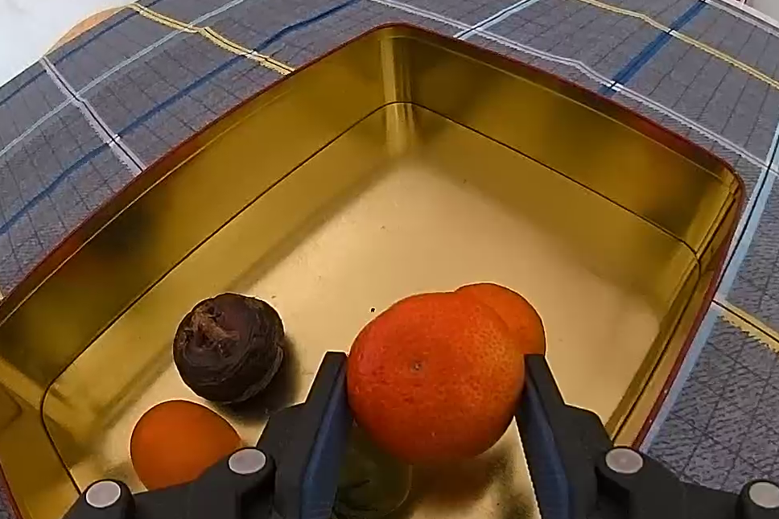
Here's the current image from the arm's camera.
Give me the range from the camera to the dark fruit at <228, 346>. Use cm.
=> 14.1 centimeters
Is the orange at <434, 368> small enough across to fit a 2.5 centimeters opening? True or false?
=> false
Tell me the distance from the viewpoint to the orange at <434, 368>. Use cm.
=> 9.7 centimeters
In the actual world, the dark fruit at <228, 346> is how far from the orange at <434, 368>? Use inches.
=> 3.1 inches
